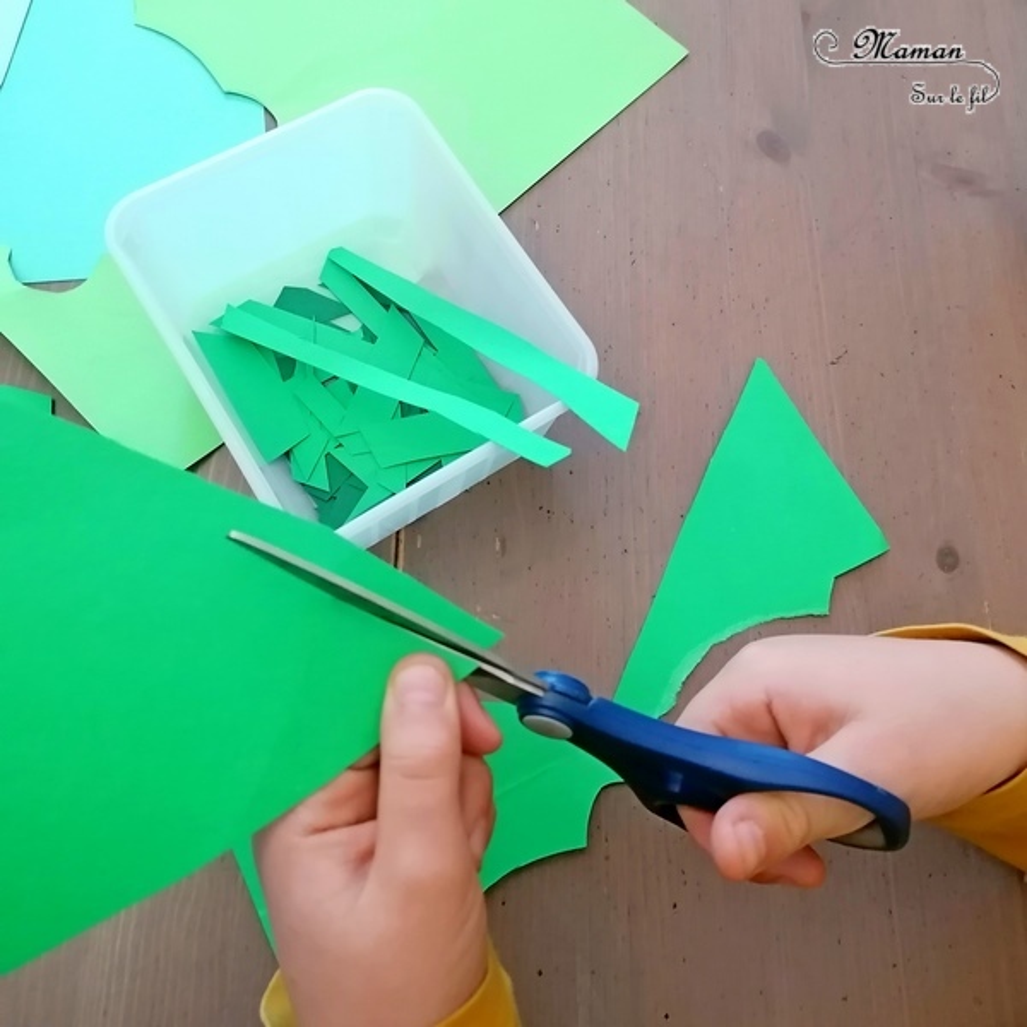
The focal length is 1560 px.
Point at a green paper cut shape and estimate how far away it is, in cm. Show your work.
Pixel: (697, 603)
Edges: (486, 885), (820, 449)
Span in pixels = √((820 − 486)² + (885 − 449)²) = 549 px
True span ≈ 17.7 cm
Depth = focal length × true span ÷ span in pixels = 1560 × 17.7 ÷ 549 = 50.3 cm
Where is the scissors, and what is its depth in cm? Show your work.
Pixel: (630, 731)
Edges: (230, 536), (902, 844)
Span in pixels = √((902 − 230)² + (844 − 536)²) = 739 px
True span ≈ 18.2 cm
Depth = focal length × true span ÷ span in pixels = 1560 × 18.2 ÷ 739 = 38.4 cm
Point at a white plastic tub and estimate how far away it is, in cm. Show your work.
Pixel: (291, 237)
Edges: (137, 192), (596, 360)
Span in pixels = √((596 − 137)² + (360 − 192)²) = 489 px
True span ≈ 16.2 cm
Depth = focal length × true span ÷ span in pixels = 1560 × 16.2 ÷ 489 = 51.7 cm
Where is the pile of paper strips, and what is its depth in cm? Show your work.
Pixel: (384, 385)
Edges: (209, 365), (634, 413)
Span in pixels = √((634 − 209)² + (413 − 365)²) = 428 px
True span ≈ 14.3 cm
Depth = focal length × true span ÷ span in pixels = 1560 × 14.3 ÷ 428 = 52.1 cm
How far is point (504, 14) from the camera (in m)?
0.58
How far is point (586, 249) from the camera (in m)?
0.54
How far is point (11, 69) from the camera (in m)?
0.56
